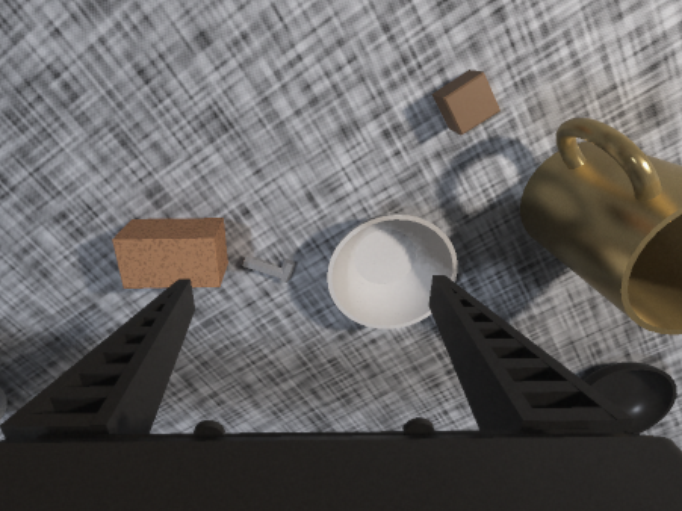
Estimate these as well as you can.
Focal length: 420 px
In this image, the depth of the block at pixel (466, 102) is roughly 244 mm.
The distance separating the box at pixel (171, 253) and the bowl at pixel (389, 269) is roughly 150 mm.
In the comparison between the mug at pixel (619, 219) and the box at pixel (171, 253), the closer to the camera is the mug.
